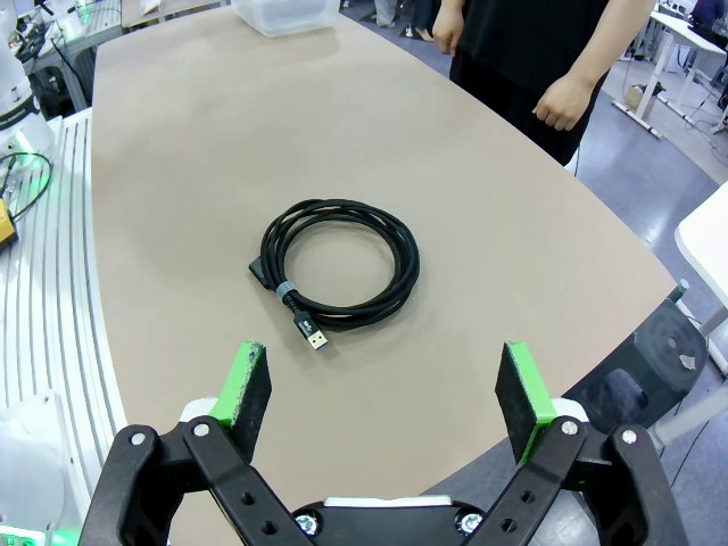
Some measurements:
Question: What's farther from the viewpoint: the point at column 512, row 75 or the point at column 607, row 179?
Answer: The point at column 607, row 179

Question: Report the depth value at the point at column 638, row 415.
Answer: 97.2 centimetres

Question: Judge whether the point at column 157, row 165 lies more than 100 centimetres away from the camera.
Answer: No

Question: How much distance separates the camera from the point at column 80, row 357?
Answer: 46.9 centimetres

